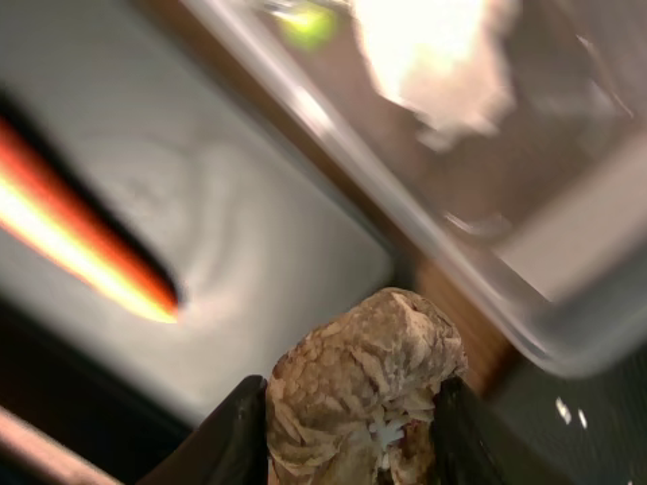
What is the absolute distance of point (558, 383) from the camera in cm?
25.8

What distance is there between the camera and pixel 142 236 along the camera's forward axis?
0.768ft

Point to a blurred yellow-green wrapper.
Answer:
(310, 20)

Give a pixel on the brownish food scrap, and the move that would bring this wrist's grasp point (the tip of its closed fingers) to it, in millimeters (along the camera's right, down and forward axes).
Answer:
(364, 367), offset (2, -11, -14)

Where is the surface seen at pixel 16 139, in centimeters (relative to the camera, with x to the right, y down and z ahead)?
(-14.5, -4.9, 21.7)

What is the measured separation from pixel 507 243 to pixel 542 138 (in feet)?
0.19

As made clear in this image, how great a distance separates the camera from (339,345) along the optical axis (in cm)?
8.5

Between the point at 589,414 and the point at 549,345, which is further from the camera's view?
the point at 589,414

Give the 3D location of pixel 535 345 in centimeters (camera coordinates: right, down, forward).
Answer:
(7.5, 3.6, 14.9)

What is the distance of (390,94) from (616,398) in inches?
9.22

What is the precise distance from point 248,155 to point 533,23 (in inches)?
6.00

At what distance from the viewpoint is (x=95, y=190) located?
0.23 metres

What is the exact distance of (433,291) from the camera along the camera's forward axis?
0.24 metres

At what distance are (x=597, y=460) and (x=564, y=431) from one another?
0.04 meters

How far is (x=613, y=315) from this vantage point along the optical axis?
5.76 inches

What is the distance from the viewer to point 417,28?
0.19m

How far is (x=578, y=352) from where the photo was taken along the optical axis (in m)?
0.14

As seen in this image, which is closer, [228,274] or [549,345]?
[549,345]

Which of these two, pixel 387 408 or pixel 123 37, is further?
pixel 123 37
